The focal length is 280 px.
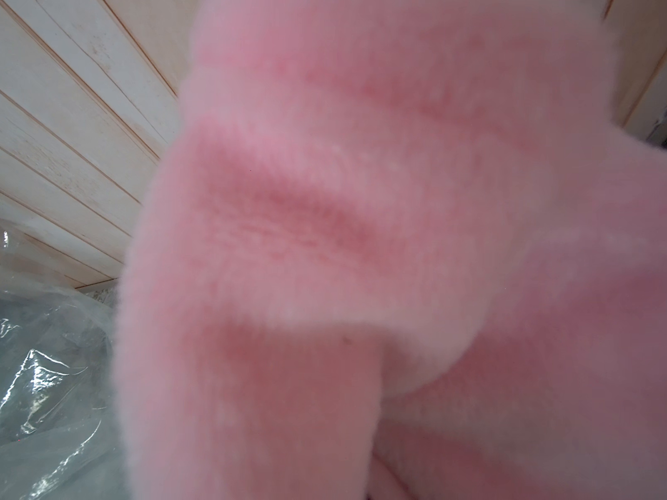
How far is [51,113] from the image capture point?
0.24 metres

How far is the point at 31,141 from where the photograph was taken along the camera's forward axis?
0.27m

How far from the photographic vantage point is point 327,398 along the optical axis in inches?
2.40

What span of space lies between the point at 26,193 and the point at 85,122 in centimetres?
17.9

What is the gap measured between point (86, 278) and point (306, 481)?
0.64 meters

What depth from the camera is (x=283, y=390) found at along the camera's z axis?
0.06 metres

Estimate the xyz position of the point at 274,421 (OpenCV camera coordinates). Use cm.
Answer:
(-1.2, 3.2, 5.6)

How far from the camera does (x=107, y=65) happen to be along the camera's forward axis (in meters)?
0.21

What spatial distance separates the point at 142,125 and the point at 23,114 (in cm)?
11.5

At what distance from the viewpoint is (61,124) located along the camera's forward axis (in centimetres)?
25.1

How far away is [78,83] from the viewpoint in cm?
22.2

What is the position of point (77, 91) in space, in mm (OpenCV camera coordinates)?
(-226, -131, 227)

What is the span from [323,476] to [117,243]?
0.49m

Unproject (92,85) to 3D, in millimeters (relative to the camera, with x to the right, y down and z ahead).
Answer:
(-209, -133, 224)

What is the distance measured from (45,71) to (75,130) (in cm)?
5.5

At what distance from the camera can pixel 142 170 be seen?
0.976ft

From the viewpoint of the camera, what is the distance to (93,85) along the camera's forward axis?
0.731 ft
